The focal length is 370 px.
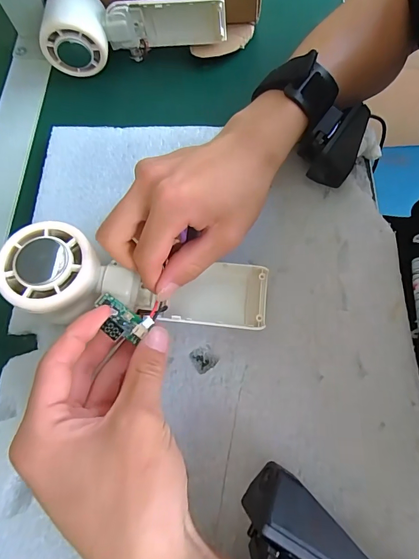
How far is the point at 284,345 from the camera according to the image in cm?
26.0

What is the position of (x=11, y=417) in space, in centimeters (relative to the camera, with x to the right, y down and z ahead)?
(-12.6, 8.6, 25.9)

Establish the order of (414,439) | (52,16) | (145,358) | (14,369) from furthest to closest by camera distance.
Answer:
(52,16), (14,369), (414,439), (145,358)

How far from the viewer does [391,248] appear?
0.882ft

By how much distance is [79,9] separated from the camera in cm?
30.5

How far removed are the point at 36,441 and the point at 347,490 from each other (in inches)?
6.98

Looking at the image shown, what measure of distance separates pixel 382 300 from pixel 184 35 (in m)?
0.30

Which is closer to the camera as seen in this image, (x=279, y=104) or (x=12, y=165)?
(x=279, y=104)

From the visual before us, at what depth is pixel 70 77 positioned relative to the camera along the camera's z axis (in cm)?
34.4

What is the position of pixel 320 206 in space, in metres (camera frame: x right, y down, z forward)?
(0.090, -0.061, 0.286)

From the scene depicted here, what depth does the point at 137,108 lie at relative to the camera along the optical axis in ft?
1.26

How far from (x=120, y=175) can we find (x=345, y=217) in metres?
0.19

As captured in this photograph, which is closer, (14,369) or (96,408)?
(96,408)

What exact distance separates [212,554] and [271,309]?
140 mm

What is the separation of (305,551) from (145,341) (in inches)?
5.01

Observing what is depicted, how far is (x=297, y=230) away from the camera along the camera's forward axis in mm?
280

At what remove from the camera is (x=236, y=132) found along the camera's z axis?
23.3 cm

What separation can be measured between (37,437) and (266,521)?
0.11m

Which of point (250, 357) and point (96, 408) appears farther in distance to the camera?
point (250, 357)

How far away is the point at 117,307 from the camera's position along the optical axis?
0.23 m

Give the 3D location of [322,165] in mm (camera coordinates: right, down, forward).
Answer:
(86, -88, 266)

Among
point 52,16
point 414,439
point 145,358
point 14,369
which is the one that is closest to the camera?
point 145,358

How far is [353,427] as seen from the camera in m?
0.24
